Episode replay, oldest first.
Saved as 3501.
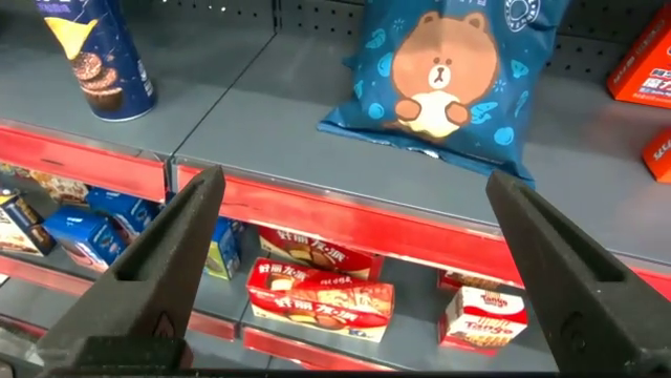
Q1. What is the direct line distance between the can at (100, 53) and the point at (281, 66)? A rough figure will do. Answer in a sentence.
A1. From the can at (100, 53) to the point at (281, 66) it is 206 mm.

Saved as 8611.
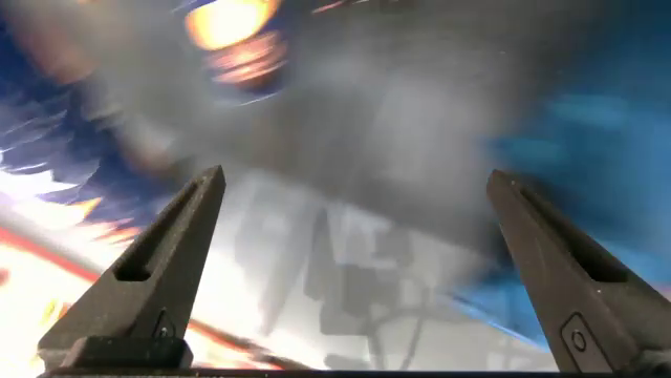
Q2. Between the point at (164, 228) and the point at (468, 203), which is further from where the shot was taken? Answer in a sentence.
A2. Of the point at (468, 203) and the point at (164, 228), the more remote from the camera is the point at (468, 203).

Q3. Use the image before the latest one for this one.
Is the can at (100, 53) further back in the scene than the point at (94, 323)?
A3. Yes

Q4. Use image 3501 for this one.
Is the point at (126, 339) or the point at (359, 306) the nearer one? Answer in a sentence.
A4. In the comparison between the point at (126, 339) and the point at (359, 306), the closer to the camera is the point at (126, 339).

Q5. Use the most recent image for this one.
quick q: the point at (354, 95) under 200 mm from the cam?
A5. No

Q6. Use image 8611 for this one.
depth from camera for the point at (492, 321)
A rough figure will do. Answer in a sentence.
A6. The distance from the camera to the point at (492, 321) is 265 mm.

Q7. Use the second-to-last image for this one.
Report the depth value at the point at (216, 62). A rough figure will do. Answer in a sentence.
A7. The estimated depth of the point at (216, 62) from the camera is 452 mm.

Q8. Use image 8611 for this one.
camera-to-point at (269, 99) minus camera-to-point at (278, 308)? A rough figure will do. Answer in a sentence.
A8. Relative to the point at (278, 308), the point at (269, 99) is further back by 50 mm.

